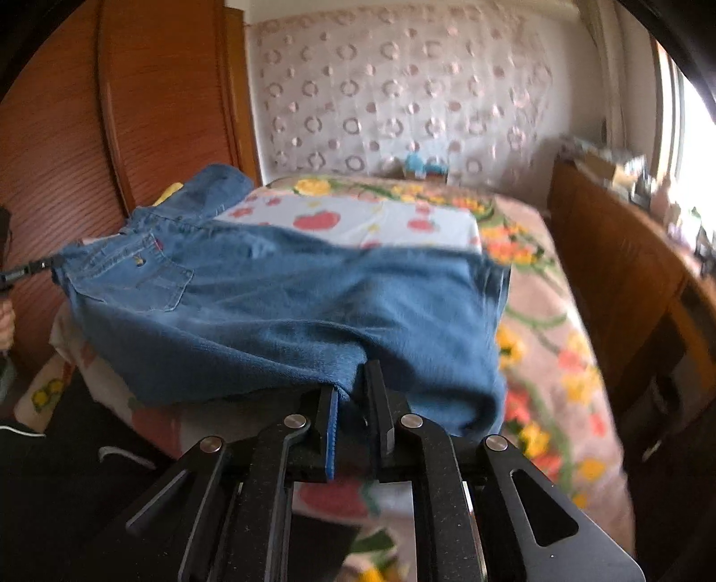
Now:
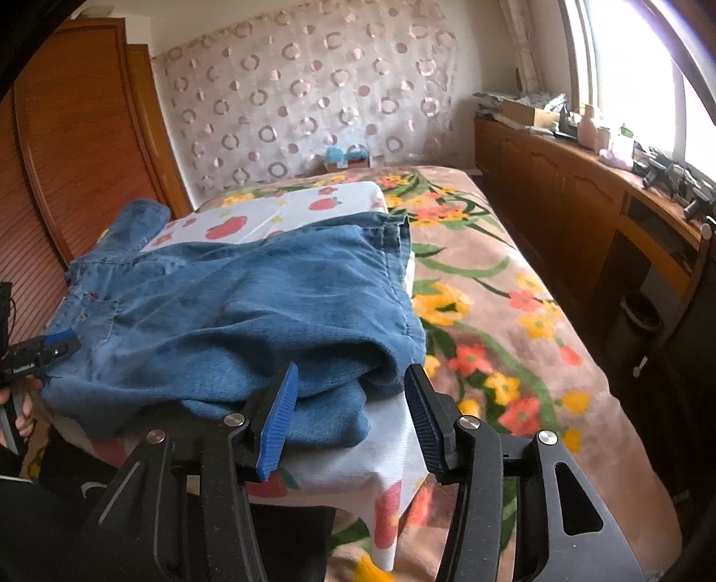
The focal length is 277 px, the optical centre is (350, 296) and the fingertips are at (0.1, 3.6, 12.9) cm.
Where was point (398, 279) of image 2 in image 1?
[493, 329]
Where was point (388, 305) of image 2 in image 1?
[486, 354]
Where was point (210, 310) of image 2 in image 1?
[321, 308]
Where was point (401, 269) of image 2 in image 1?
[496, 320]
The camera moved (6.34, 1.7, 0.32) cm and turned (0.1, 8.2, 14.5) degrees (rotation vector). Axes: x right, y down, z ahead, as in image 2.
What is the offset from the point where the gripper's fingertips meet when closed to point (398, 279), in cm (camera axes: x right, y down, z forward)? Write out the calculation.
Match in image 1: (493, 329)
Lens distortion: too large to triangulate
Depth by eye ≈ 24.3 cm
Right of the camera = (x - centre x) · depth / focal length = (398 - 350) · 24.3 / 277 = 4.2 cm
Down from the camera = (y - centre y) · depth / focal length = (279 - 296) · 24.3 / 277 = -1.5 cm
Offset = (right, down, depth) - fingertips = (4.2, -1.5, 24.3) - (0.1, 3.6, 12.9) = (4.1, -5.1, 11.4) cm
Between the fingers? no
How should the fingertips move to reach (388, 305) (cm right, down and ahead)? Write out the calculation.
Match in image 1: (486, 354)
Lens distortion: too large to triangulate
Depth by eye ≈ 19.5 cm
Right of the camera = (x - centre x) · depth / focal length = (388 - 350) · 19.5 / 277 = 2.7 cm
Down from the camera = (y - centre y) · depth / focal length = (305 - 296) · 19.5 / 277 = 0.6 cm
Offset = (right, down, depth) - fingertips = (2.7, 0.6, 19.5) - (0.1, 3.6, 12.9) = (2.6, -3.0, 6.6) cm
Between the fingers? no
